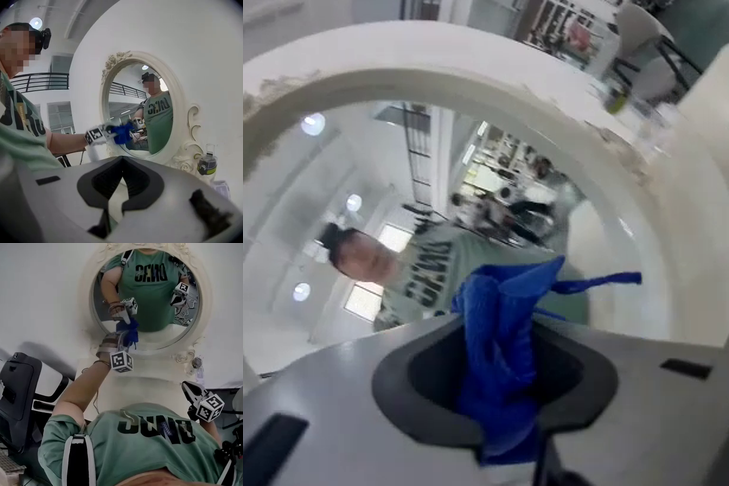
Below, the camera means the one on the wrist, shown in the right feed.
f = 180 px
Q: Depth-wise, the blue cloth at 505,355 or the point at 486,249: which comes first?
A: the blue cloth at 505,355
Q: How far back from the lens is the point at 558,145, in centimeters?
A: 24.2 cm
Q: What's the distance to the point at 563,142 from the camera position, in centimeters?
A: 23.7 cm
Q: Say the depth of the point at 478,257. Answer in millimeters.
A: 563 mm
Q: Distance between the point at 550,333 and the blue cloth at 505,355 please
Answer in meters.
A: 0.027 m
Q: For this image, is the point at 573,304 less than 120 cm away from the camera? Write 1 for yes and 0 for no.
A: 1
